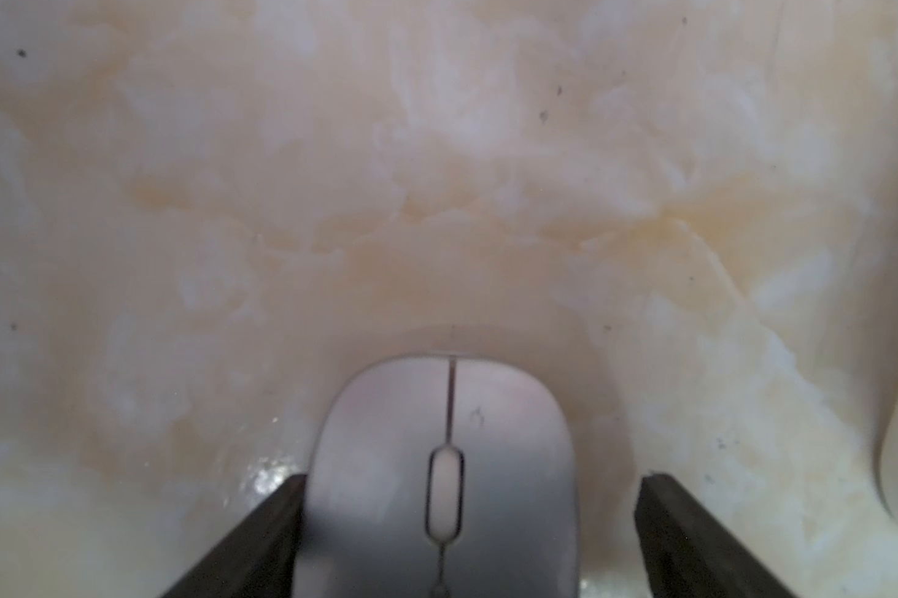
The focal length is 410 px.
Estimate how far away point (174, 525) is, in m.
0.095
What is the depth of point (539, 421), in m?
0.087
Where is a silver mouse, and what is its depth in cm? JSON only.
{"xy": [439, 502], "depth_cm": 8.1}
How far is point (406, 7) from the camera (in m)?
0.104
